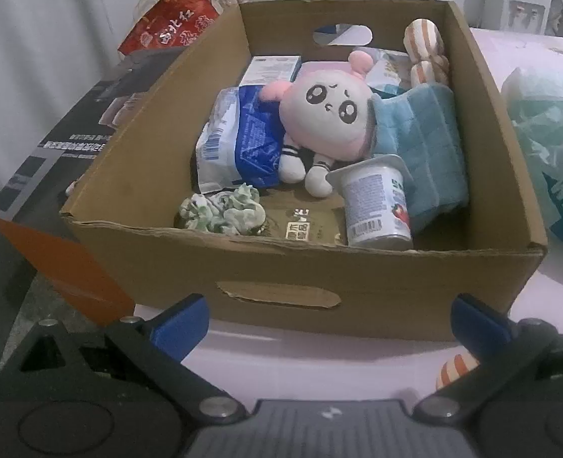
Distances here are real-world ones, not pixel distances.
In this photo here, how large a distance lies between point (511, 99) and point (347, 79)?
158 millimetres

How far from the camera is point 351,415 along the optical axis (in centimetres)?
5.9

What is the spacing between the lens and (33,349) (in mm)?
78

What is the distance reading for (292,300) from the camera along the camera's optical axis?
236 millimetres

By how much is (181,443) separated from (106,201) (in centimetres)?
24.2

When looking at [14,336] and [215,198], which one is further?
[14,336]

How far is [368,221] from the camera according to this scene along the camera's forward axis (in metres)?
0.262

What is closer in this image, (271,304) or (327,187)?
(271,304)

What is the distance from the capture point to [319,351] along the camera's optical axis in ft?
0.862

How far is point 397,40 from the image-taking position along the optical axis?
1.430 feet

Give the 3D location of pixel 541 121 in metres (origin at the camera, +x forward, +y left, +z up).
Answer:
(0.258, -0.219, 0.091)

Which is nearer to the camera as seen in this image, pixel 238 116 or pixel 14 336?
pixel 238 116

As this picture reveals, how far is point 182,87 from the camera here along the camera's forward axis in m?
0.345

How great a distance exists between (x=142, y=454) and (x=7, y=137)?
1364 mm

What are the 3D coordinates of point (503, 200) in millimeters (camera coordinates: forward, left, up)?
(194, -129, 16)

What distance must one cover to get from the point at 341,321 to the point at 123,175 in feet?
0.644

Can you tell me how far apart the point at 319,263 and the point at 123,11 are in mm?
1580

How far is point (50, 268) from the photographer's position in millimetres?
596

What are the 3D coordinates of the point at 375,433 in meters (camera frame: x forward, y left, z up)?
(0.054, -0.014, -0.034)

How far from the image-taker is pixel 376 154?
0.331 metres

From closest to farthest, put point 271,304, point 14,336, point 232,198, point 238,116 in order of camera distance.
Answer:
1. point 271,304
2. point 232,198
3. point 238,116
4. point 14,336

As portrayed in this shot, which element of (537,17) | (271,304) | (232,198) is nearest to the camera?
(271,304)

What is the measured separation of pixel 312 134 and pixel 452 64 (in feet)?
0.569
